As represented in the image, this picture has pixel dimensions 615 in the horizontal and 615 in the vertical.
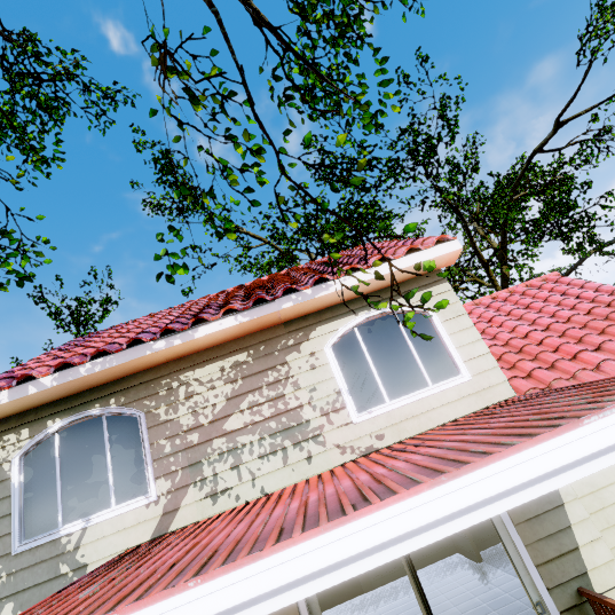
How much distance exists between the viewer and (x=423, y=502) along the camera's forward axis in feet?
7.18

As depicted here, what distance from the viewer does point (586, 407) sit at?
8.70ft

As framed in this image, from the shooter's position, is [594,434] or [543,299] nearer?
[594,434]

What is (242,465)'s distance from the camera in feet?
17.5

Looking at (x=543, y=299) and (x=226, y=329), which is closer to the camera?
(x=226, y=329)

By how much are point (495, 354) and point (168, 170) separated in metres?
7.25

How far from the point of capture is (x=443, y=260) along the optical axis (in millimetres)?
6372

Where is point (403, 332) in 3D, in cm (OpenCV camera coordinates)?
(163, 43, 612)

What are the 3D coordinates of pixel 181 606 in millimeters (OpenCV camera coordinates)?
(-708, 1690, 2045)

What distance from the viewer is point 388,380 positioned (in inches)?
228

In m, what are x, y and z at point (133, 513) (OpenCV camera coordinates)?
(-2.44, 2.91, 5.15)

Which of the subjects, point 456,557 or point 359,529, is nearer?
point 359,529

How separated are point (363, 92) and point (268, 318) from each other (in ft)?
11.8

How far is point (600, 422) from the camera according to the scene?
7.61 feet

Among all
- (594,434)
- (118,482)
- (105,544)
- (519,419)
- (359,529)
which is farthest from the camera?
(118,482)

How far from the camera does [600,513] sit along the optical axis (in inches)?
222

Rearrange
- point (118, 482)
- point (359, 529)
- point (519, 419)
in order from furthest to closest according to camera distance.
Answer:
point (118, 482) > point (519, 419) > point (359, 529)

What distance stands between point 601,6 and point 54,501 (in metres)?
17.3

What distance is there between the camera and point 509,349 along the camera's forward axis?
7839 millimetres

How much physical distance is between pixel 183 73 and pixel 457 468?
4163 mm

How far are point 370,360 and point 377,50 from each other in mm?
4350

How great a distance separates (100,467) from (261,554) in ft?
14.8

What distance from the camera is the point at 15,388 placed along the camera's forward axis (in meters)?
5.60
